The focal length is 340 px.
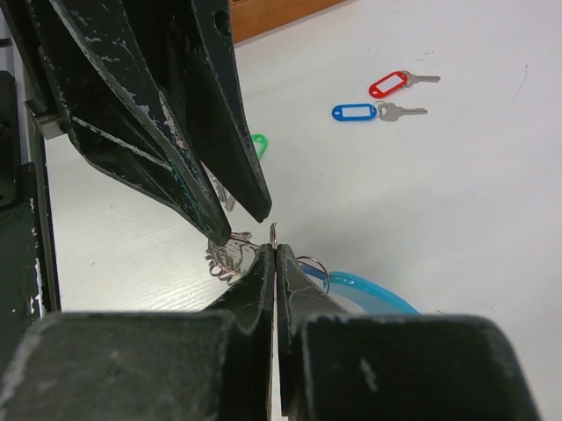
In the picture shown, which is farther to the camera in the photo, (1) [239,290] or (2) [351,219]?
(2) [351,219]

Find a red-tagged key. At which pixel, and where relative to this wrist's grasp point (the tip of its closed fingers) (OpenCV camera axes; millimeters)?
(388,85), offset (124, -160, 238)

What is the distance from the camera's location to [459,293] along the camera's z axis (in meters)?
0.289

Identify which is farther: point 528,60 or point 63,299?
point 528,60

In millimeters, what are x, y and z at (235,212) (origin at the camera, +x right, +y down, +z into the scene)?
(-43, 1, 330)

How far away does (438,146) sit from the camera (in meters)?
0.353

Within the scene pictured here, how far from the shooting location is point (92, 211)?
337 millimetres

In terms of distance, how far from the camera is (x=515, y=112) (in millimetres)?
367

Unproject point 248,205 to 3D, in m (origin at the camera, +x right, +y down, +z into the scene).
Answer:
(-0.014, -0.003, 0.156)

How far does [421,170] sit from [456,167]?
0.035 meters

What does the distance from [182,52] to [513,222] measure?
1.047 ft

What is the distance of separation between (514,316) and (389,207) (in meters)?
0.135

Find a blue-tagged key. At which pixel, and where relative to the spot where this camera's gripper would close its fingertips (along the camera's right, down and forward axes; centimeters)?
(353, 113), offset (8.1, -12.4, 22.3)

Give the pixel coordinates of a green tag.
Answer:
(259,143)

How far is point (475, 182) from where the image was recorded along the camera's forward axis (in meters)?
0.333

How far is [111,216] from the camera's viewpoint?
0.334 m

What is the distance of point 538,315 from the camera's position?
0.915 ft

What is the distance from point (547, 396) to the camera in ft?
0.836

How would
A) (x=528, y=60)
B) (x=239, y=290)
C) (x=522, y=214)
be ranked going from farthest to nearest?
(x=528, y=60), (x=522, y=214), (x=239, y=290)

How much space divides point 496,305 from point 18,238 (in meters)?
0.437
